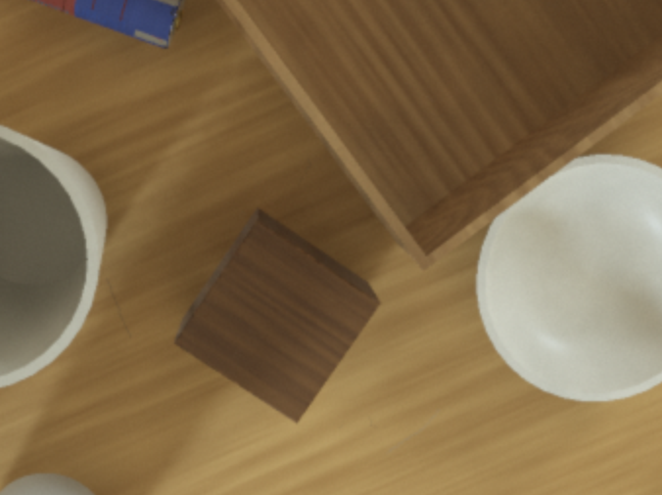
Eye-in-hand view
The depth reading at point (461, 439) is 0.46 metres.
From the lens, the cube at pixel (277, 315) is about 0.40 metres away.
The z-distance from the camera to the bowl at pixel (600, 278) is 0.46 metres.
